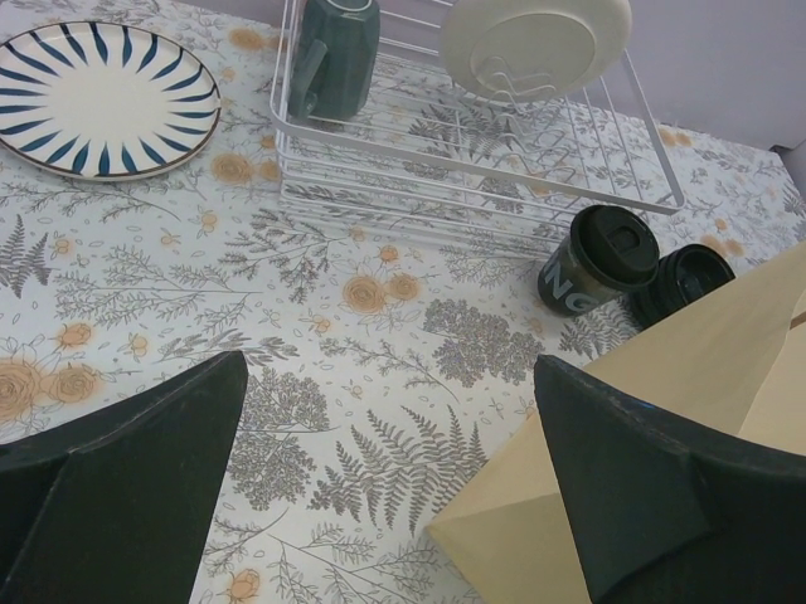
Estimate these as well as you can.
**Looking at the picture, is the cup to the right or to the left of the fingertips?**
left

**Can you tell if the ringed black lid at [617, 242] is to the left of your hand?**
No

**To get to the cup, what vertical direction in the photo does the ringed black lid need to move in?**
up

